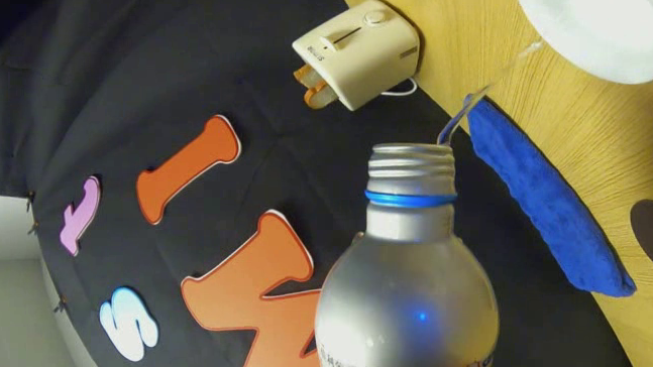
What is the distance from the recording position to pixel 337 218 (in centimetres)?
58.4

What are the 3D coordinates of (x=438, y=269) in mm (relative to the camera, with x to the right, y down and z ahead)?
(31, 27, 82)

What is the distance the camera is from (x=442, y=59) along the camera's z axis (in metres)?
0.41

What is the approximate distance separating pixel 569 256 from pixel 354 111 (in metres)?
0.46

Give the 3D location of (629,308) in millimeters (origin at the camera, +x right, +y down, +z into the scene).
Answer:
(411, 168, 262)

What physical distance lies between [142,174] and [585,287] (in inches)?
34.28

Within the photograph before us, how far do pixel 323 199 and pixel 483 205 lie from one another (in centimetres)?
28.4

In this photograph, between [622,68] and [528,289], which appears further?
[528,289]

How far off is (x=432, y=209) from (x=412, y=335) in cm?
4.0

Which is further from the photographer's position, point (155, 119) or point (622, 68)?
point (155, 119)

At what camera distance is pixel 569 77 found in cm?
19.7

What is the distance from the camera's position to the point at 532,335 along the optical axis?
0.38 metres

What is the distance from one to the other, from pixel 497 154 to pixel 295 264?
1.274 feet

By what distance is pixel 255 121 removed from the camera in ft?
2.02

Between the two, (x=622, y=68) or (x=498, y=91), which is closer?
(x=622, y=68)

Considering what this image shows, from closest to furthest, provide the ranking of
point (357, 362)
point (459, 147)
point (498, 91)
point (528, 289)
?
point (357, 362), point (498, 91), point (528, 289), point (459, 147)

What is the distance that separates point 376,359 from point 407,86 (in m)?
0.60

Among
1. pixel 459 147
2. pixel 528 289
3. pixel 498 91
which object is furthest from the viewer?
pixel 459 147

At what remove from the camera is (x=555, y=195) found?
0.30 meters

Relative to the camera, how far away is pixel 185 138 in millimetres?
636

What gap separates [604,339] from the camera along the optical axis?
329 mm

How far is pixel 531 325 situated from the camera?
0.39 m

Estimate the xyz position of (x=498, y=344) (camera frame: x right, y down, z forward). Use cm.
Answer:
(26.8, 28.3, 39.5)
